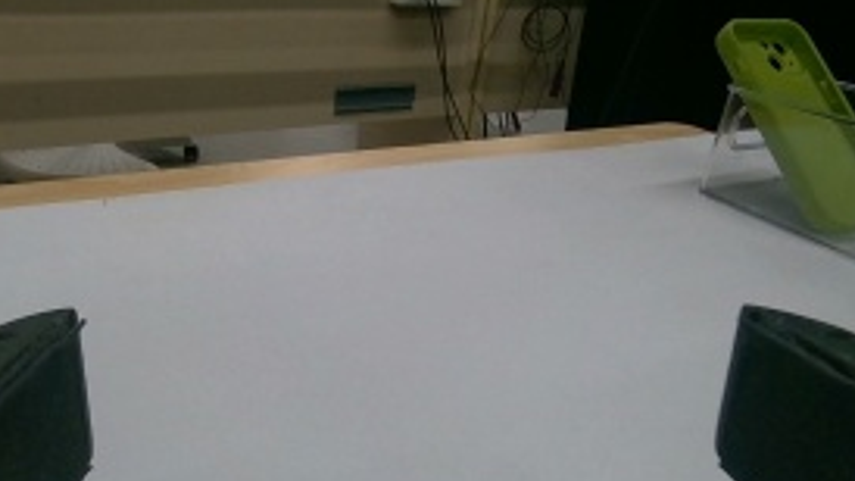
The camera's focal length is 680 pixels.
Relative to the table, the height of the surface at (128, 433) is 0.00 m.
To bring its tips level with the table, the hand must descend 0.10 m.
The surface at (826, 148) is 0.05 m above the table.
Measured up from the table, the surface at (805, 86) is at 0.07 m.
